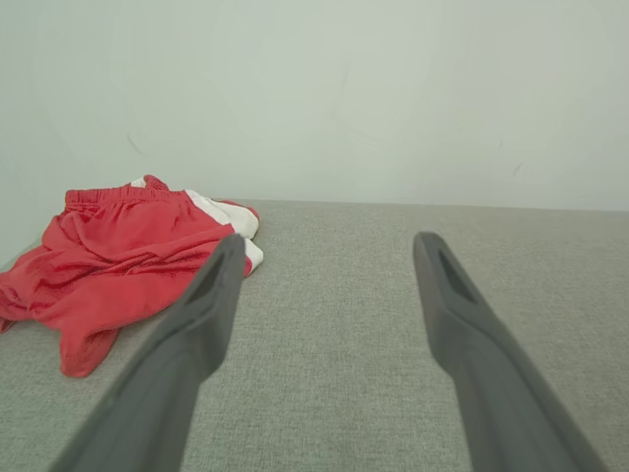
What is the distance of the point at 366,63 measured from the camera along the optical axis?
57.2 cm

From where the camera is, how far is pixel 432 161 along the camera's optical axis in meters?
0.624

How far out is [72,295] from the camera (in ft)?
0.926

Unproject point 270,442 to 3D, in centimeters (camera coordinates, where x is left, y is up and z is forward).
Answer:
(2.2, -10.8, 21.8)

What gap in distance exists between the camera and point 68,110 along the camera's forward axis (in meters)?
0.625

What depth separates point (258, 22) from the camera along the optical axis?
559mm

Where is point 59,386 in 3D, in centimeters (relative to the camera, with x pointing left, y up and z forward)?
(15.4, -9.1, 25.5)

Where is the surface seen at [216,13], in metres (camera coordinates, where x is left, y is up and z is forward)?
(0.129, 0.298, 0.558)

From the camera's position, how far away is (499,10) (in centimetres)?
53.4

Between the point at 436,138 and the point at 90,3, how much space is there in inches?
20.20

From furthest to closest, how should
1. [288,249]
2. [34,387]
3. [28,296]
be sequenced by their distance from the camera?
[288,249]
[28,296]
[34,387]

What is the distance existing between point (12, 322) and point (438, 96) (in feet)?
1.803

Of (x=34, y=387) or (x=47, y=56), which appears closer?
(x=34, y=387)

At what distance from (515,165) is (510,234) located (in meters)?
0.261

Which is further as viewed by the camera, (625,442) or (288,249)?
(288,249)

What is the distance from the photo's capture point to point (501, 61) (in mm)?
560

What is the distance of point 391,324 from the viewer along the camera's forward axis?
0.286m

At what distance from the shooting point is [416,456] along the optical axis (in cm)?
21.0

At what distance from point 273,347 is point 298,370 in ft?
0.087

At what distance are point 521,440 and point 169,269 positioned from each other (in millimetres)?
291

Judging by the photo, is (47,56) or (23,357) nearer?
(23,357)

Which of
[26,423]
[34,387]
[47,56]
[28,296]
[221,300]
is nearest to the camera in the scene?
[221,300]

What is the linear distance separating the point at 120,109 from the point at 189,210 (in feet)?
1.047
